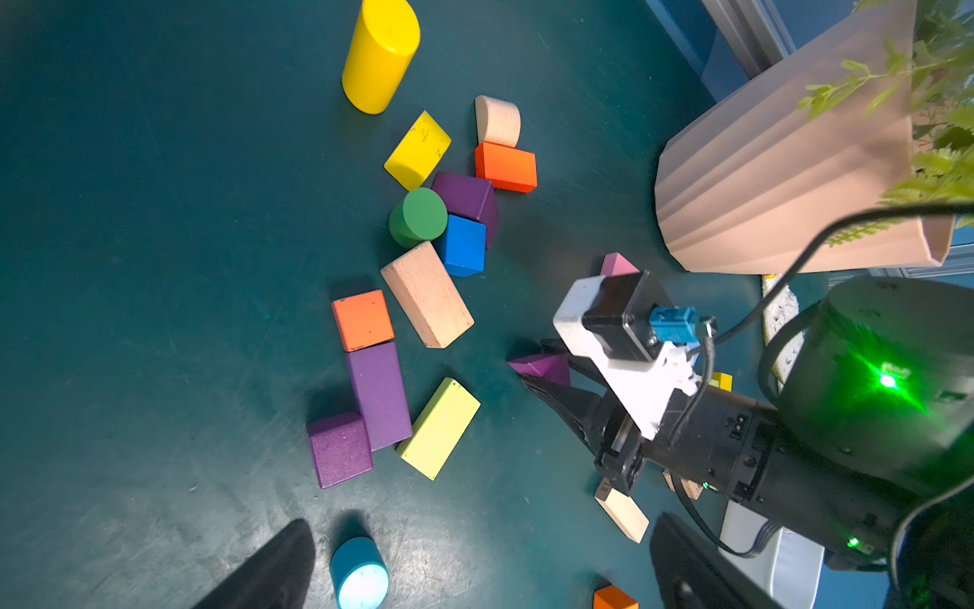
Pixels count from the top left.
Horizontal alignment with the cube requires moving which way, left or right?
Left
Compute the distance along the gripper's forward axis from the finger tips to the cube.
3.1 inches
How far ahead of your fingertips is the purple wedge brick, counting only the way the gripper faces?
6.5 inches
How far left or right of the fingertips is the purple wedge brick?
Right by 1.9 inches
